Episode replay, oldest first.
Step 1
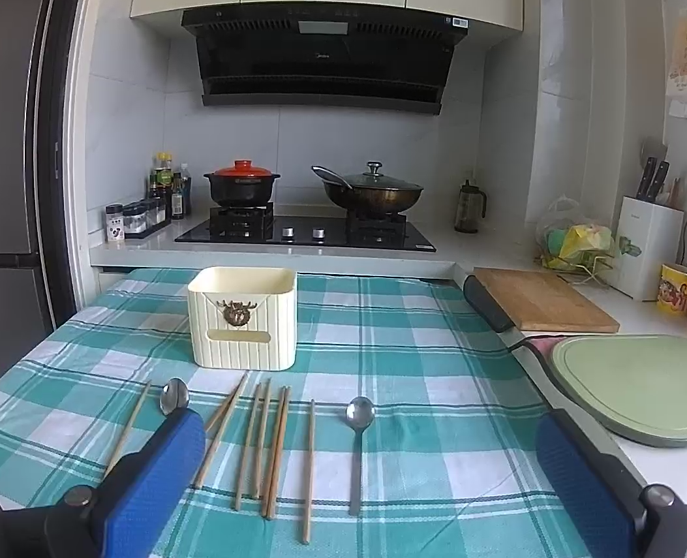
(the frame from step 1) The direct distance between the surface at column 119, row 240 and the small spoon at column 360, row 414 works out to 941mm.
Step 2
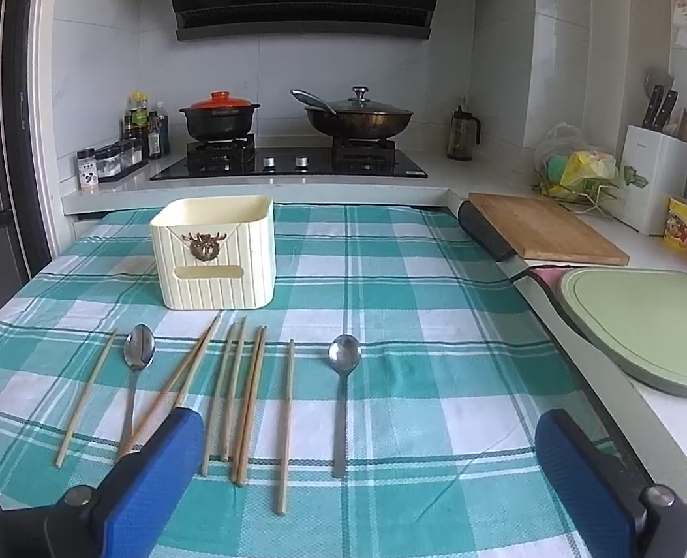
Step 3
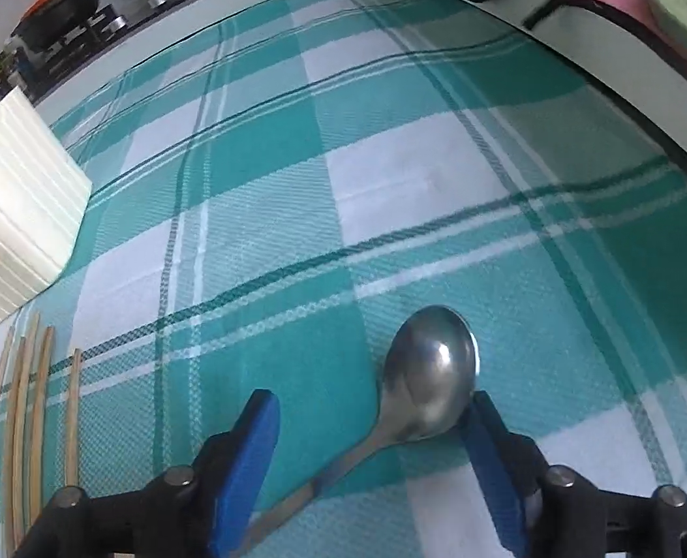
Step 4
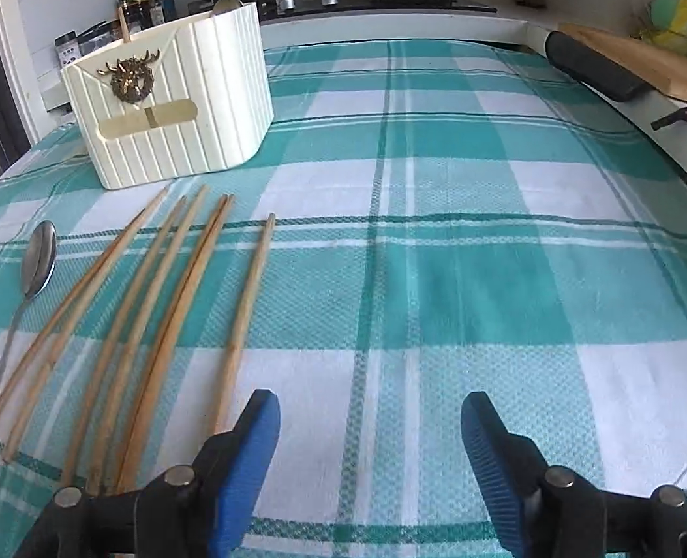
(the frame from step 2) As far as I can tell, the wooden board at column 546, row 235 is 614mm from the camera.
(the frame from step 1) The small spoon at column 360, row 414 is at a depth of 481mm.
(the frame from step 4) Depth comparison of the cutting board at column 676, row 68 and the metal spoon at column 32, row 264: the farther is the cutting board.
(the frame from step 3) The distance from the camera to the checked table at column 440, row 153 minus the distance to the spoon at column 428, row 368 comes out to 83mm.
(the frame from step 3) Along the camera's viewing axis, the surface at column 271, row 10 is 458mm out.
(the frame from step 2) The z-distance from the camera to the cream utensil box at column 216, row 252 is 497mm.
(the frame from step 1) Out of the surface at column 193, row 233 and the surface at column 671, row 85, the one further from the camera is the surface at column 193, row 233.
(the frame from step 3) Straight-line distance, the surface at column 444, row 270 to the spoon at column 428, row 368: 55mm.
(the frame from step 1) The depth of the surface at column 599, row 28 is 839mm.
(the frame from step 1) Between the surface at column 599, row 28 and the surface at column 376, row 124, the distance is 900mm.
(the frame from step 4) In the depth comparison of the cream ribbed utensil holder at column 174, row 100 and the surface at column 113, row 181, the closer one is the cream ribbed utensil holder at column 174, row 100.
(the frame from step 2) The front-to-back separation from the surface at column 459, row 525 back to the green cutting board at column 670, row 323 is 120mm.
